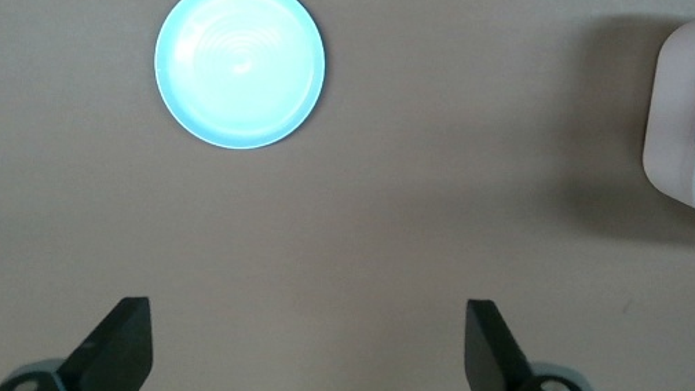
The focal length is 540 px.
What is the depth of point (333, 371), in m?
0.64
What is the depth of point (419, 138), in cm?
60.7
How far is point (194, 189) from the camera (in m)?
0.61
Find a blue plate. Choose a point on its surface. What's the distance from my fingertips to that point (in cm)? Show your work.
Where the fingertips would meet: pixel (308, 330), depth ≈ 16.4 cm
Blue plate: pixel (241, 53), depth ≈ 59.3 cm
Forward = object depth − fingertip depth = 59.3 − 16.4 = 42.9 cm
Right of the fingertips ≈ -10.1 cm
Down from the fingertips ≈ -14.6 cm
Total distance = √(forward² + right² + down²) = √(42.9² + (-10.1)² + (-14.6)²) = 46.4 cm
